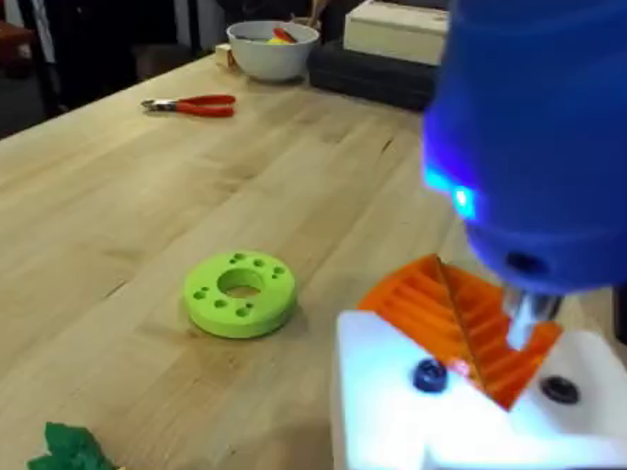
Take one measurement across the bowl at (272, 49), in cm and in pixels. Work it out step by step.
Real size: about 13.9 cm
Opposite edges: (227, 51), (310, 51)
Size in pixels = 310 - 227 = 83 px
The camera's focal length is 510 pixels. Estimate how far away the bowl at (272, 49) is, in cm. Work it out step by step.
Distance from the camera = focal length * real size / size in pixels = 510 * 13.9 / 83 = 85.4 cm
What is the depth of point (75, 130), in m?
0.672
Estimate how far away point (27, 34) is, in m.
1.425
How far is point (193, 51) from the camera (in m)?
2.390
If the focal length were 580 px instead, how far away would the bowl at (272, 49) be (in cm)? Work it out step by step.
Distance from the camera = focal length * real size / size in pixels = 580 * 13.9 / 83 = 97.1 cm
